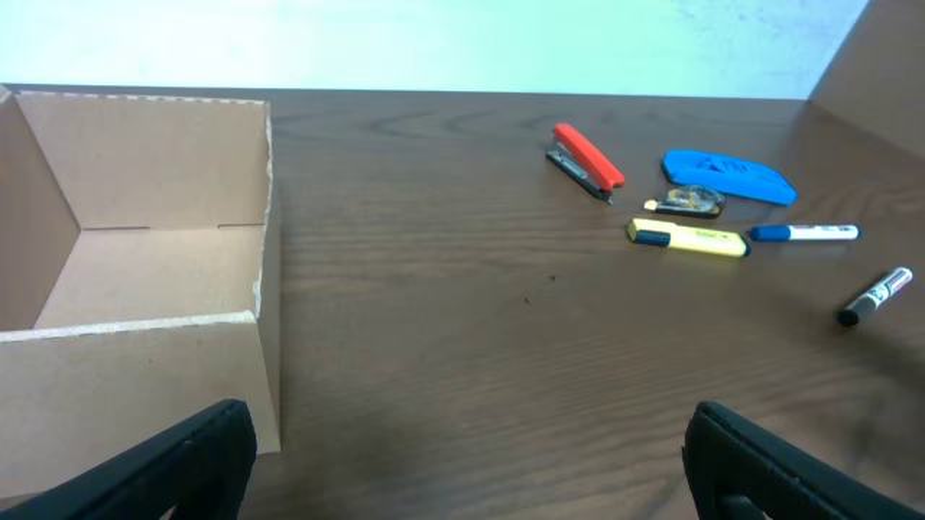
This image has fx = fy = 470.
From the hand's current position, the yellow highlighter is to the right.
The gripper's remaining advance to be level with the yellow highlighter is 32.0 cm.
